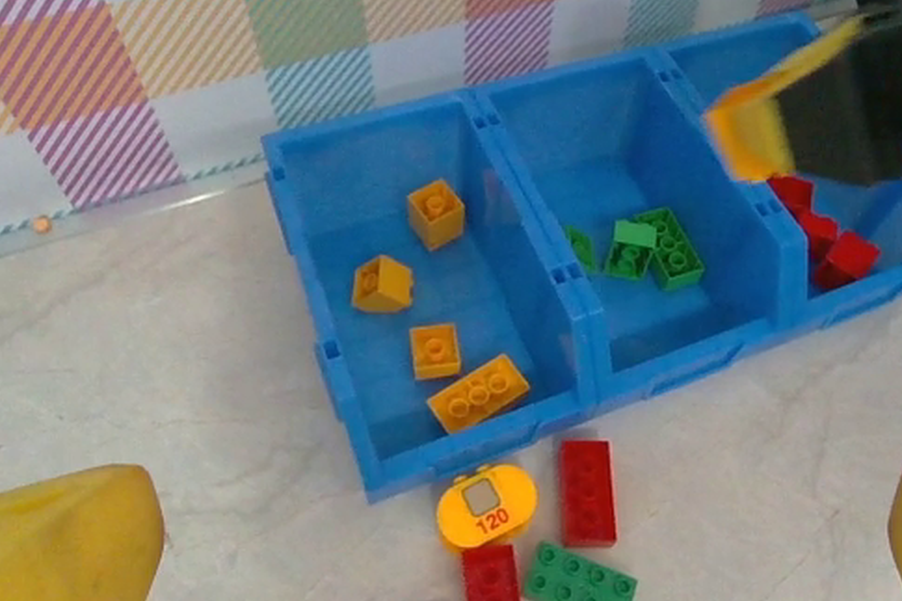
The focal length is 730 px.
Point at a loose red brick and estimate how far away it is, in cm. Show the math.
Location: (584, 490)
Endpoints: (583, 440), (589, 548)
Size in the image = sqrt((589 - 583)^2 + (548 - 440)^2) = 108 px
Actual size ≈ 6.6 cm
Distance from the camera = focal length * actual size / size in the image = 730 * 6.6 / 108 = 44.6 cm
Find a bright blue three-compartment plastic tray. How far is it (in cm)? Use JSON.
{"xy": [330, 345], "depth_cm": 41.7}
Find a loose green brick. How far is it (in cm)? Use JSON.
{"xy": [581, 585], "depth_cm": 43.7}
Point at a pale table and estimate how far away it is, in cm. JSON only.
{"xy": [157, 376], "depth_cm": 51.0}
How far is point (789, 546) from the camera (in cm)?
47.7
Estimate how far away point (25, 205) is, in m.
0.58
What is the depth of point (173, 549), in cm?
44.7
